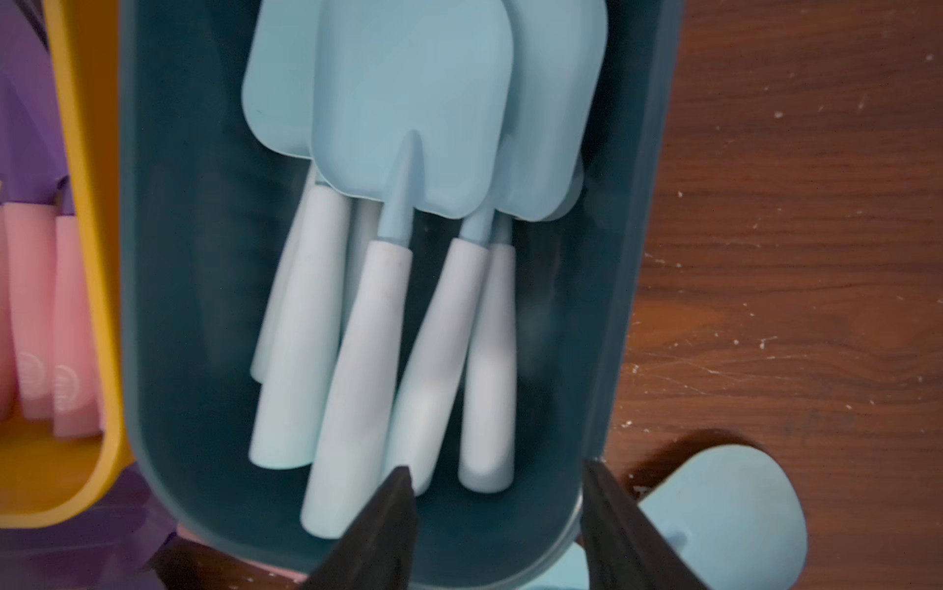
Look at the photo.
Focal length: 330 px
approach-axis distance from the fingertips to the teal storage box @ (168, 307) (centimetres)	5
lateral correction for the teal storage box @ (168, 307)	left
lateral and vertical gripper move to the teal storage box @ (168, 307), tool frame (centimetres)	12 left; 3 up
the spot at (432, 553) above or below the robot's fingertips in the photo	below
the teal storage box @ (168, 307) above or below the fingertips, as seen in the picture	above
